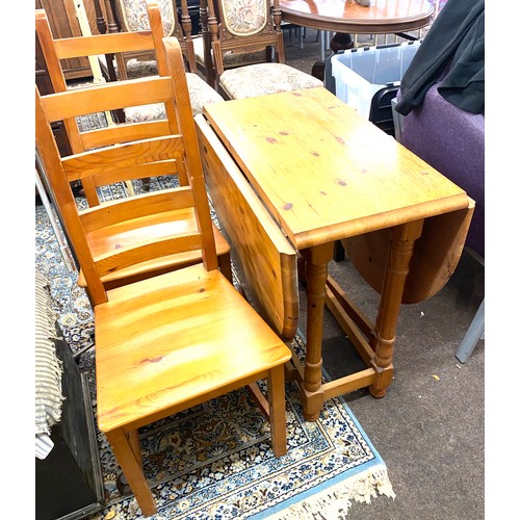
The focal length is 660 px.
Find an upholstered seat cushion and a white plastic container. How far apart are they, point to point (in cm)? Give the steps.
Upholstered seat cushion: pixel (265, 80), depth ≈ 273.8 cm
White plastic container: pixel (369, 72), depth ≈ 265.7 cm
Offset in the image plane ≈ 41.9 cm
Depth offset = 273.8 − 265.7 = 8.1 cm
Total distance = √(offset in the image plane² + depth offset²) = √(41.9² + 8.1²) = 42.7 cm
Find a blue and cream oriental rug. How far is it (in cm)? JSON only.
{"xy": [223, 438], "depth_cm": 179.2}
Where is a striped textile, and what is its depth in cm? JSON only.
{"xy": [45, 369], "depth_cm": 146.0}
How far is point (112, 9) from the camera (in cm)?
254.8
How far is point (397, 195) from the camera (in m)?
1.478
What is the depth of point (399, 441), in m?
1.773
